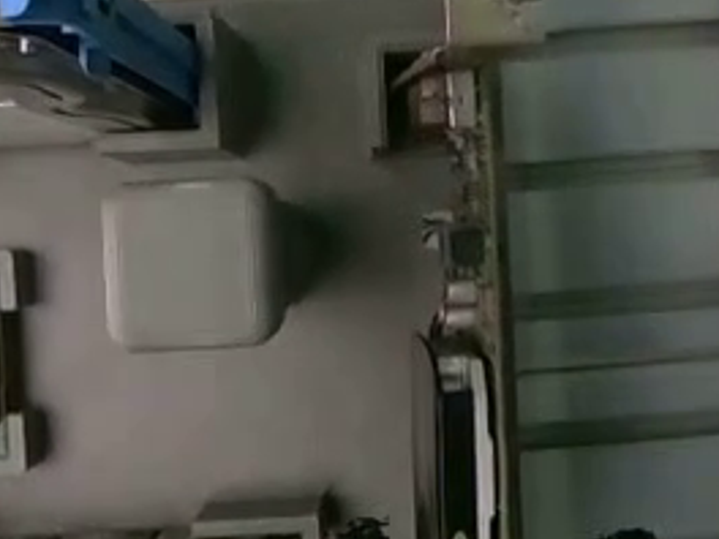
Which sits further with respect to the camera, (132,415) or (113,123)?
(132,415)

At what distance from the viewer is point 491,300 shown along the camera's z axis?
0.245 meters

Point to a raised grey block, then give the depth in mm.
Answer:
(194,259), 182 mm

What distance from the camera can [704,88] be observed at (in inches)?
12.48

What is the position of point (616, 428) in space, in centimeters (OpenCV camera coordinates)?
(7.9, 4.9, 32.4)

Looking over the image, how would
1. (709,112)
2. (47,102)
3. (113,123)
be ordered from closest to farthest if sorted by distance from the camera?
1. (47,102)
2. (113,123)
3. (709,112)

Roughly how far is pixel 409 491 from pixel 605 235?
9.7cm

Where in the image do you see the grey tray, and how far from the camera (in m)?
[107,428], 0.327 m

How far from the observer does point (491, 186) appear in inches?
9.58

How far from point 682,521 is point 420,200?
0.127 metres

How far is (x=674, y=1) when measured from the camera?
12.47 inches

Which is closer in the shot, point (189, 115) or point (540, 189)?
point (189, 115)

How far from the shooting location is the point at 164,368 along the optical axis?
1.069ft

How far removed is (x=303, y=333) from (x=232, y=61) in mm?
83

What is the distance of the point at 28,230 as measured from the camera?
0.326m

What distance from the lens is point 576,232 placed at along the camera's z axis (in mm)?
322

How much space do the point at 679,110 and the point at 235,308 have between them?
18.8 cm

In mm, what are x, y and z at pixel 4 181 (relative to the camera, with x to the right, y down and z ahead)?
(-105, -26, 325)

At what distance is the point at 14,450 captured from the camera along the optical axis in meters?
0.316

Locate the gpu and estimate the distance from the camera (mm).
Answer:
(461,510), 247 mm
